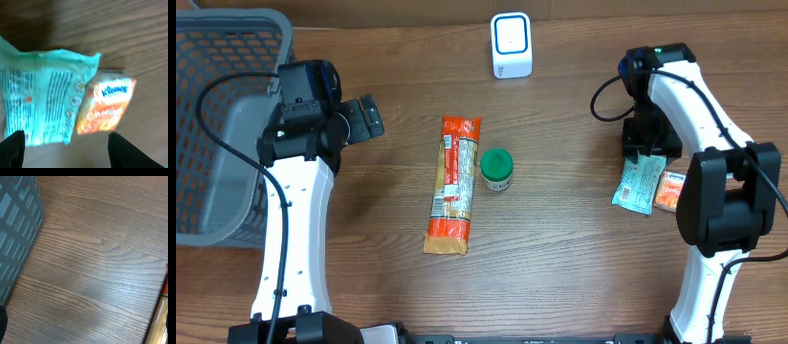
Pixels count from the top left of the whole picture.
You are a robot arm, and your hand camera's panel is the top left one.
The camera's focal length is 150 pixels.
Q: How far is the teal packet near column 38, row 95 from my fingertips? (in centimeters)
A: 4.5 centimeters
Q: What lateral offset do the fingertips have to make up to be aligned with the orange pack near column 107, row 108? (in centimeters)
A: Right: 4.1 centimeters
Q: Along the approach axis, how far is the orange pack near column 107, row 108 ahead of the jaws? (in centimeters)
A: 6.1 centimeters
